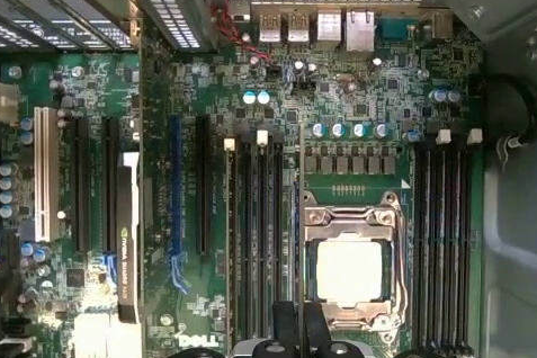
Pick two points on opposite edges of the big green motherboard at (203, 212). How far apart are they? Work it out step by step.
Real size ~ 30.8 cm
Endpoints: (20, 235), (481, 178)
Size in the image = sqrt((481 - 20)**2 + (235 - 178)**2) = 465 px
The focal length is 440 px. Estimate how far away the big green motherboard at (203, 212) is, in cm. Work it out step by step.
Depth = focal length * real size / size in the image = 440 * 30.8 / 465 = 29.1 cm
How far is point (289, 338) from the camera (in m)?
0.118
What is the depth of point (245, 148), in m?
0.286
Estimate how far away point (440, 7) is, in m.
0.261
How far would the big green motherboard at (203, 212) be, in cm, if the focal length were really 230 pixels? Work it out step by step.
Depth = focal length * real size / size in the image = 230 * 30.8 / 465 = 15.2 cm
